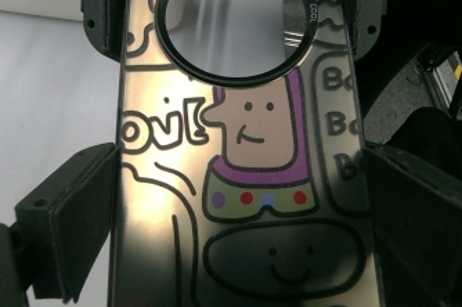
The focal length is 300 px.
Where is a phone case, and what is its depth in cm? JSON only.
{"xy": [244, 233], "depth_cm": 7.9}
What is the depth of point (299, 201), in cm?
8.2
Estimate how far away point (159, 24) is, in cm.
9.7
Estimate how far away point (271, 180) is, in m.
0.084
